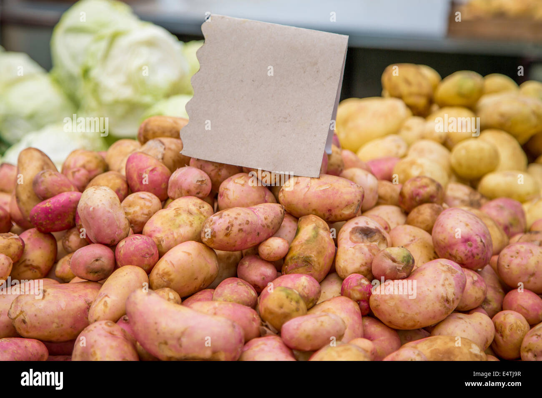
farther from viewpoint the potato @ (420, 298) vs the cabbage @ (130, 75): the cabbage
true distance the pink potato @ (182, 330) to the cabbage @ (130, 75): 60 centimeters
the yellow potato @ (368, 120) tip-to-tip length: 10 centimeters
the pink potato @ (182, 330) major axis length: 8 centimeters
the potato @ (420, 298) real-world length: 8 centimeters
